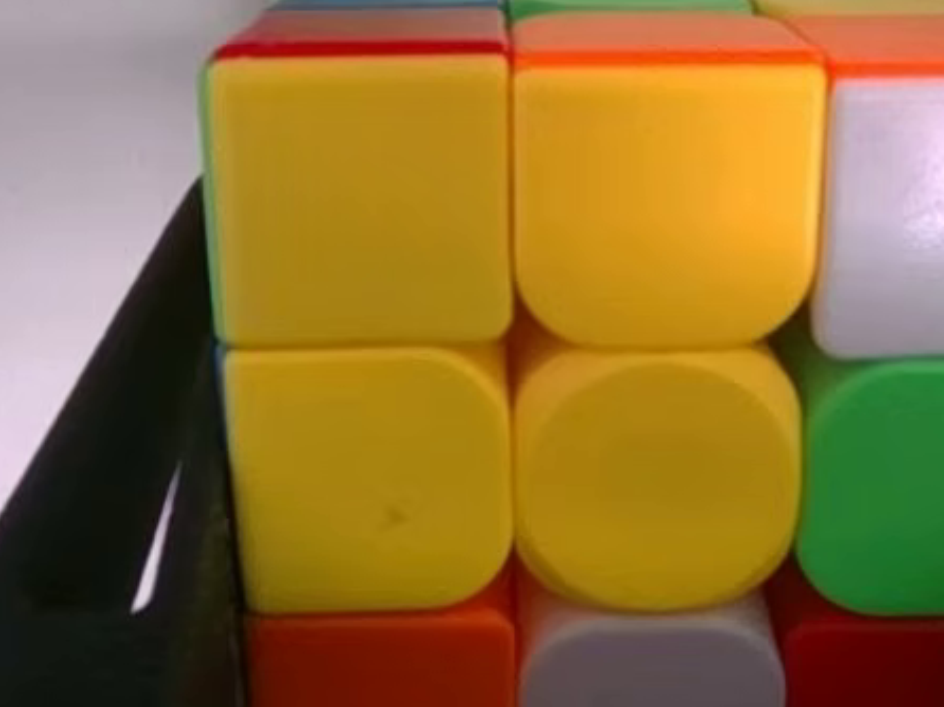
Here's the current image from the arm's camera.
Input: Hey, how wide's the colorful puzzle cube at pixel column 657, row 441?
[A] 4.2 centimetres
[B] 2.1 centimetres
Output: B
